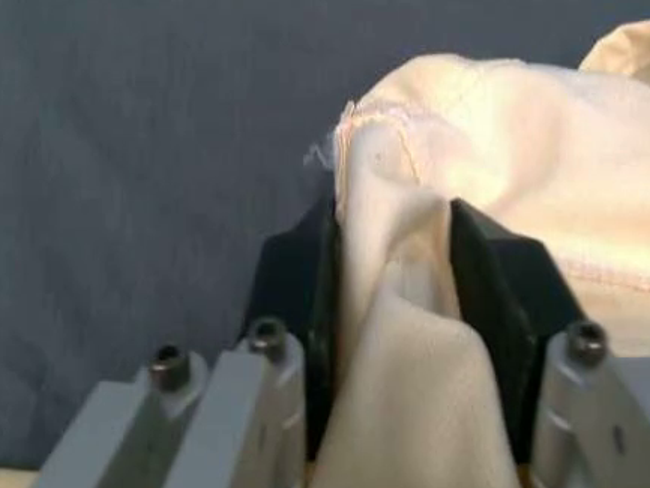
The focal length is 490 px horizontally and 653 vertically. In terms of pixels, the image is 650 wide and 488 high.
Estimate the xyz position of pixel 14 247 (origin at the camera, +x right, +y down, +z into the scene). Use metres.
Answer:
(-0.090, 0.001, 0.144)

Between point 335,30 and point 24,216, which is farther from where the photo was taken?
point 335,30

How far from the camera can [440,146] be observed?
0.16m

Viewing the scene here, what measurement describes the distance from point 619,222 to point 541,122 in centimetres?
3.7

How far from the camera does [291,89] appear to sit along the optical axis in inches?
7.72

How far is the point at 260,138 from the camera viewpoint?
18.1 cm

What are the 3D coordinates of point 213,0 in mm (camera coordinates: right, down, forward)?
(-47, -78, 209)

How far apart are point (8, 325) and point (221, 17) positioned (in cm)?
12.0

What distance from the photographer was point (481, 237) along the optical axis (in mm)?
120

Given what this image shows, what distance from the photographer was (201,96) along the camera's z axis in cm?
18.4

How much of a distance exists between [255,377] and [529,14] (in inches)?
9.82

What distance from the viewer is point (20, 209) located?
0.488 ft

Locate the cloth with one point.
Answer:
[397, 328]

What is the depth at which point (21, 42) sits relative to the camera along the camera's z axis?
0.17 meters

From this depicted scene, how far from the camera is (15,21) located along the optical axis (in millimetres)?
178

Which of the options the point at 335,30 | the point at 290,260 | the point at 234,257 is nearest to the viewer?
the point at 290,260

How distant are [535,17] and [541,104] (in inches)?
4.54

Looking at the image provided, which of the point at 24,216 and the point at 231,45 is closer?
the point at 24,216
